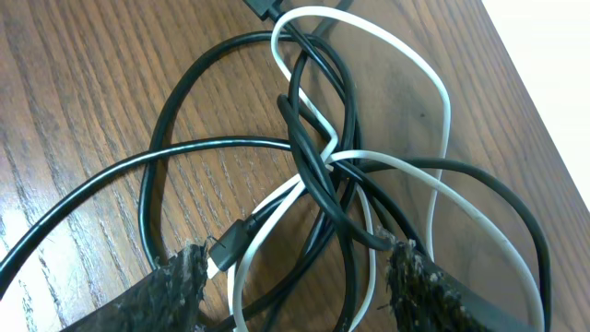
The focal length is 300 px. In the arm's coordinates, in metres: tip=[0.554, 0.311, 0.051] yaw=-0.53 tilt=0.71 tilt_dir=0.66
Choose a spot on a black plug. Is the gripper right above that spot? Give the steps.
Black plug: pixel (230, 244)
Going straight down, the gripper lands at: (259, 259)
Error right in the image: about -0.016 m
Error up in the image: about 0.008 m
Image right, in the arm's axes = (cos(yaw), sin(yaw)) = (cos(-0.53), sin(-0.53)) = (0.863, -0.506)
Image up, in the arm's axes = (-sin(yaw), cos(yaw)) = (0.506, 0.863)
Move = error right * image right + error up * image up = -0.016 * (0.863, -0.506) + 0.008 * (0.506, 0.863) = (-0.010, 0.015) m
Target = tip + move = (0.554, 0.311) + (-0.010, 0.015) = (0.544, 0.326) m
Length of the move = sqrt((-0.010)^2 + 0.015^2) = 0.018 m
Lined up (within 0.02 m)? 0.018 < 0.02, so yes
